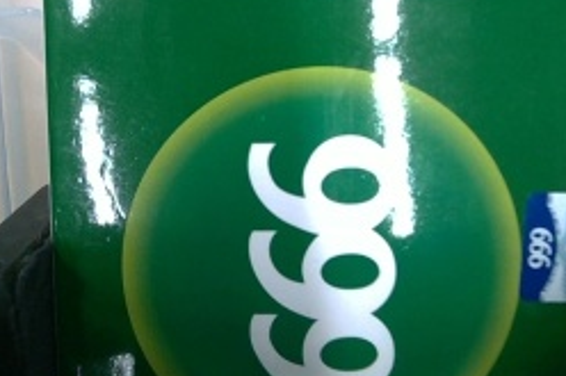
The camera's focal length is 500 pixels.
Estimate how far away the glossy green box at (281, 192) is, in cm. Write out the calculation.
Real span ≈ 6.8 cm
Edges: (53, 192), (532, 192)
Span in pixels = 532 - 53 = 479 px
Distance = focal length * real span / span in pixels = 500 * 6.8 / 479 = 7.1 cm
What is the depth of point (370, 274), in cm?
7.0
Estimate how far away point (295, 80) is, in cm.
6.6
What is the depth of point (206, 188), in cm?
6.8
